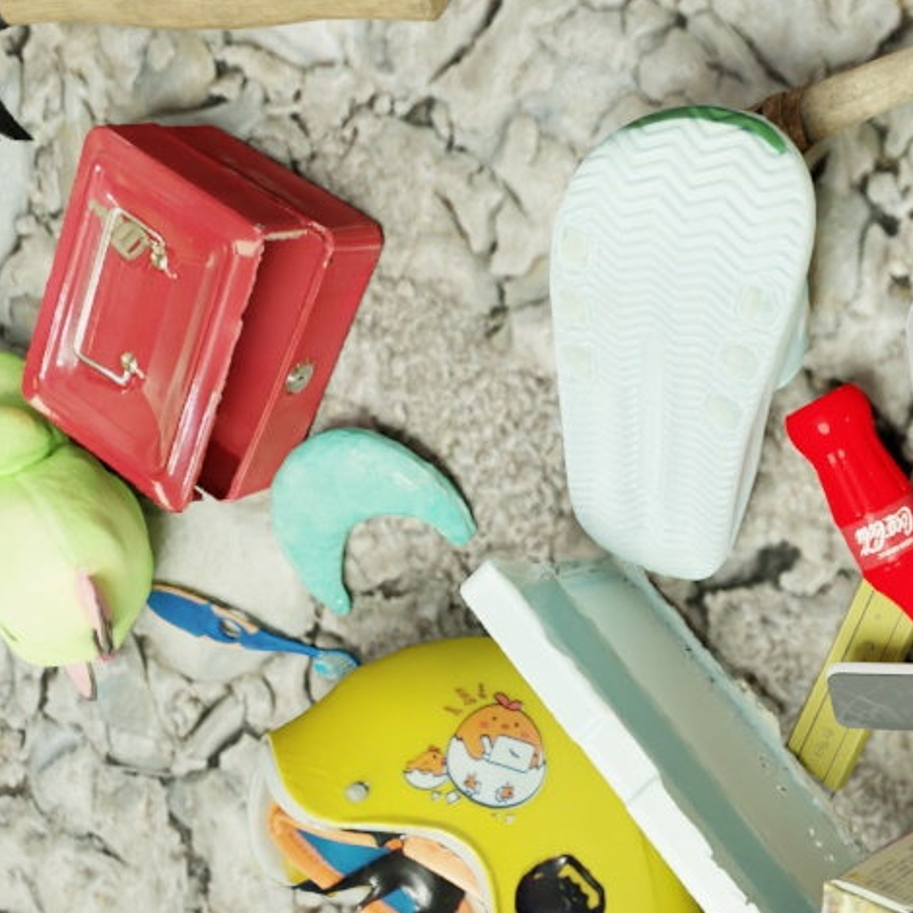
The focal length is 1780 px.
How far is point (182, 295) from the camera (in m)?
0.814
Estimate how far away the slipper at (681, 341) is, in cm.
74.9
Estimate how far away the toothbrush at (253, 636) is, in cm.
91.7
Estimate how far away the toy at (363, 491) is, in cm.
87.3
